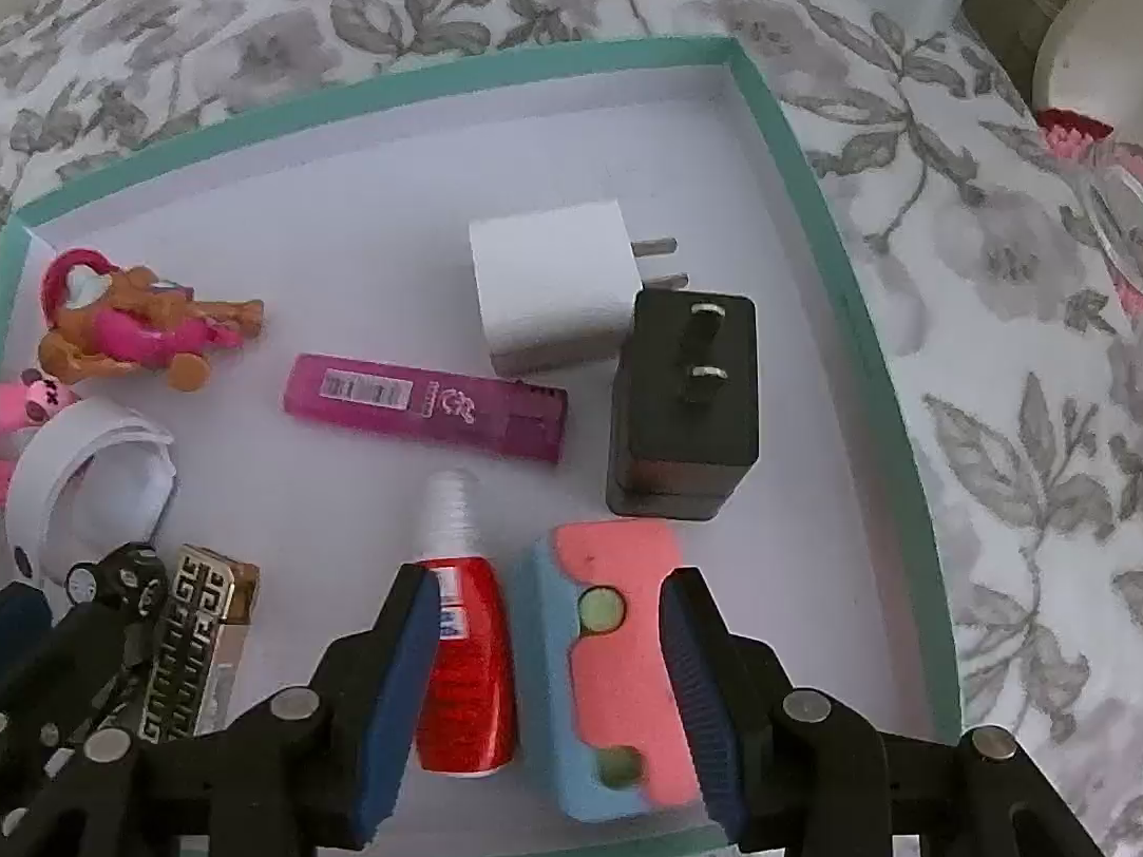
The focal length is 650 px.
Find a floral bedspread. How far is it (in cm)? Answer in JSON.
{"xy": [1026, 403], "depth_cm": 17.1}
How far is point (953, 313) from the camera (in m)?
0.183
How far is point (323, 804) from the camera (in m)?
0.063
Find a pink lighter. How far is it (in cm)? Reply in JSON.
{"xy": [411, 403], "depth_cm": 16.9}
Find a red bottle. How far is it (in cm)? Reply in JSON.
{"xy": [469, 731], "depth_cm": 13.3}
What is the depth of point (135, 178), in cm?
19.9
